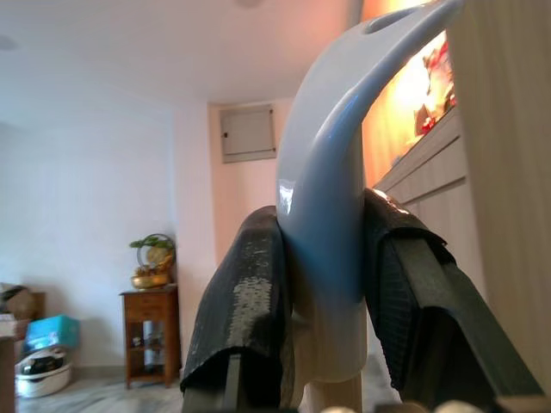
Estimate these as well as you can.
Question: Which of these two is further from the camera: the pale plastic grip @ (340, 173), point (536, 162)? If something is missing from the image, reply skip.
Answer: Point (536, 162) is the farther one.

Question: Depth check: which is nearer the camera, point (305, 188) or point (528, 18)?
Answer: Point (305, 188) is nearer the lens.

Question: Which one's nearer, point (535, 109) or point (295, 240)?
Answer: The closer one is point (295, 240).

